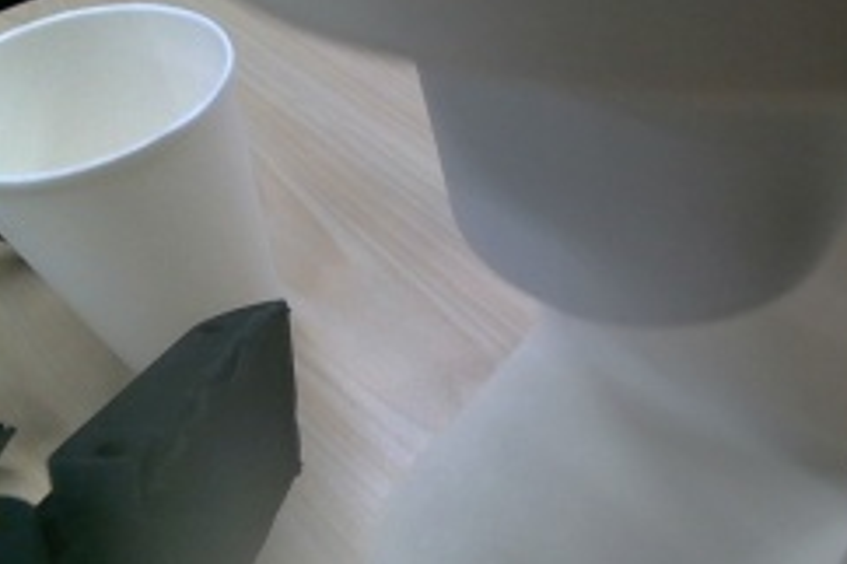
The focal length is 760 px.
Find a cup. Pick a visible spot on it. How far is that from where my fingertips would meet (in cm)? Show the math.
Where the fingertips would meet: at (573, 341), depth ≈ 11.2 cm
Cup: at (75, 124), depth ≈ 22.3 cm
Ahead = object depth - fingertip depth = 22.3 - 11.2 = 11.1 cm
Right of the fingertips ≈ -13.8 cm
Down from the fingertips ≈ -5.7 cm
Straight-line distance = √(ahead² + right² + down²) = √(11.1² + (-13.8)² + (-5.7)²) = 18.6 cm
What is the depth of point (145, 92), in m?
0.23
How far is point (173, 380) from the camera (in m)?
0.08
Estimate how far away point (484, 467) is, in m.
0.21
